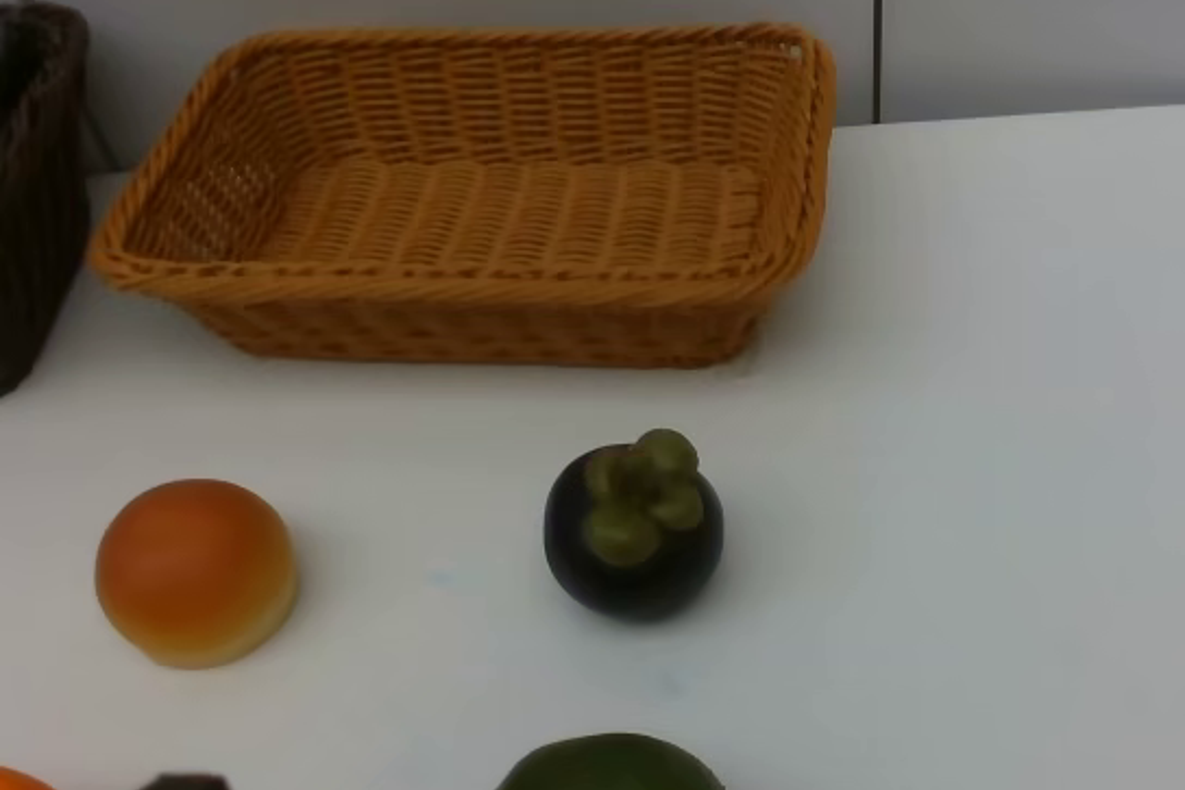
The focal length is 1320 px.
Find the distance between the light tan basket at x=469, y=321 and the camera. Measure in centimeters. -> 53.5 cm
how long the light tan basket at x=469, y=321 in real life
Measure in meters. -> 0.296 m
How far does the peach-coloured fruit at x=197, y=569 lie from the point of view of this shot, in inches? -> 17.6 in
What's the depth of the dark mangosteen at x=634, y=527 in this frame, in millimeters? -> 435 mm
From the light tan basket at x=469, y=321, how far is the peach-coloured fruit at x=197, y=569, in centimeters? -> 14.9 cm
